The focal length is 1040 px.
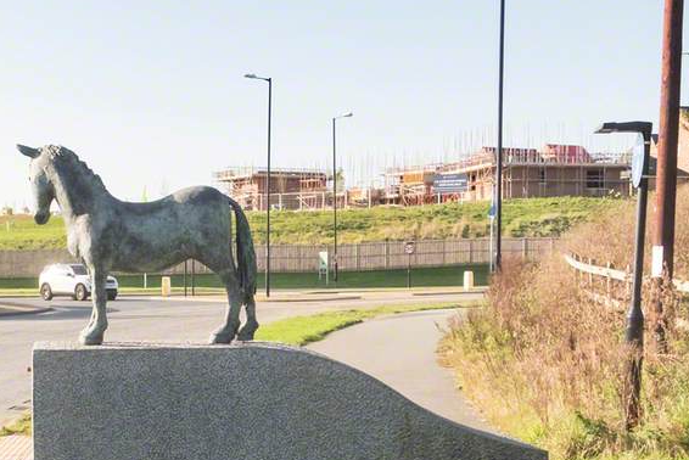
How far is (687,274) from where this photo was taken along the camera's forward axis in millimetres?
12370

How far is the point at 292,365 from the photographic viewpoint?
508 centimetres

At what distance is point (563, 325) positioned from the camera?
1293 cm

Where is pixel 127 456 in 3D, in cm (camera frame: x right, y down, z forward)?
(-106, 111, 495)

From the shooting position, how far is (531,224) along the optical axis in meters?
71.8

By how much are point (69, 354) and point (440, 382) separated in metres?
9.97

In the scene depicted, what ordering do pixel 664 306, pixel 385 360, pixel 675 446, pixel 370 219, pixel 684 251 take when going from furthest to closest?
pixel 370 219 > pixel 385 360 > pixel 684 251 > pixel 664 306 > pixel 675 446

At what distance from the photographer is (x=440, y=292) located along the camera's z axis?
46302mm

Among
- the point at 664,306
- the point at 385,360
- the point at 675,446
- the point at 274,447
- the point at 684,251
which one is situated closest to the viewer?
the point at 274,447

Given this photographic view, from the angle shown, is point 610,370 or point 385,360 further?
point 385,360

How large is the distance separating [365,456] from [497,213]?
2298 cm

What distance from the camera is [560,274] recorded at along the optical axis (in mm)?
16866

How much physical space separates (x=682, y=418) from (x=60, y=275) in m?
37.5

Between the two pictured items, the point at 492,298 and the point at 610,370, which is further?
the point at 492,298

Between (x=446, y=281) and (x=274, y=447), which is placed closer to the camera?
(x=274, y=447)

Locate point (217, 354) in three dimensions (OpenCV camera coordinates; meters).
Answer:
(-0.62, 0.61, 5.02)

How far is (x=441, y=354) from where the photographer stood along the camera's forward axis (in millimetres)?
17696

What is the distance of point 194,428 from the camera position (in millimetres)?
5008

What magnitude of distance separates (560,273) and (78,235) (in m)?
12.6

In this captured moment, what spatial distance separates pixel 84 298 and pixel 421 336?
2274 cm

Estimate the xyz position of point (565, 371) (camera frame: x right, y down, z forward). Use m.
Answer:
(2.13, 1.40, 10.51)

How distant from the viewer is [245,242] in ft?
18.7

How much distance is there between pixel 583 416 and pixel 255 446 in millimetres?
5221
